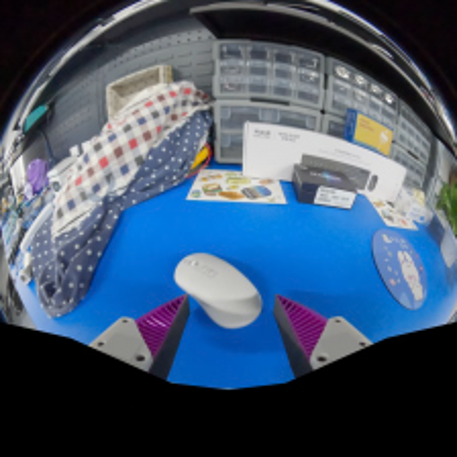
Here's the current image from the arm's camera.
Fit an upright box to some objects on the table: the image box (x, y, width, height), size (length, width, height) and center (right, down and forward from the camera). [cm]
white handheld device: [173, 253, 88, 75]; [11.3, 5.7, 3.0]; [-1.5, 7.1, 20.3] cm

